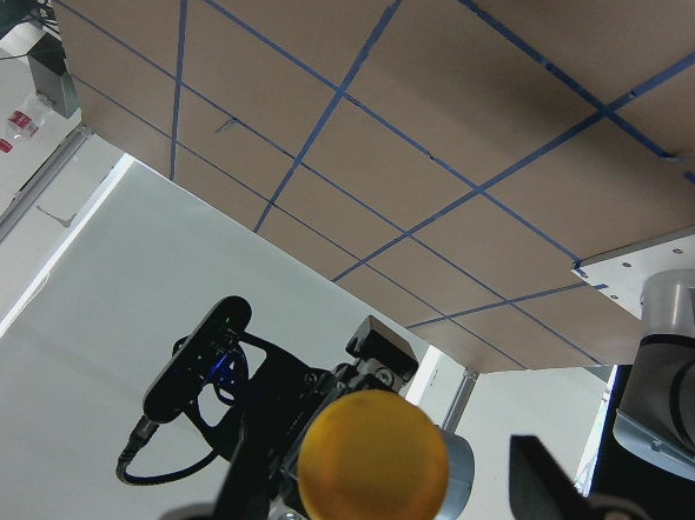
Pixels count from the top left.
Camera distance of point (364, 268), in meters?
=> Somewhere near 1.266 m.
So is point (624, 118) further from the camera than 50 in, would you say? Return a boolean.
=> false
